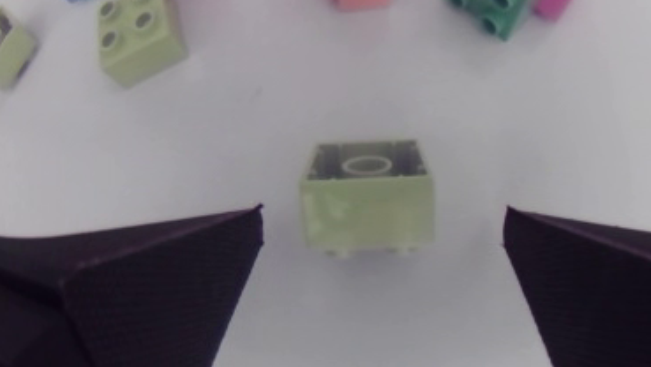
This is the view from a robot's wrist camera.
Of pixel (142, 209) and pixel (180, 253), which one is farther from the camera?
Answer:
pixel (142, 209)
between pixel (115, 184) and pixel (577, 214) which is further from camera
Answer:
pixel (115, 184)
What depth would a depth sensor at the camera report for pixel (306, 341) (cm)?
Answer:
~12.1 centimeters
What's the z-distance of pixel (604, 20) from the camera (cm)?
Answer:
~12.7 centimeters
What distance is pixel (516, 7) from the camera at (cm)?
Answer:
~11.1 centimeters
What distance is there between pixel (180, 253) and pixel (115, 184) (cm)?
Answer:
~8.8 centimeters
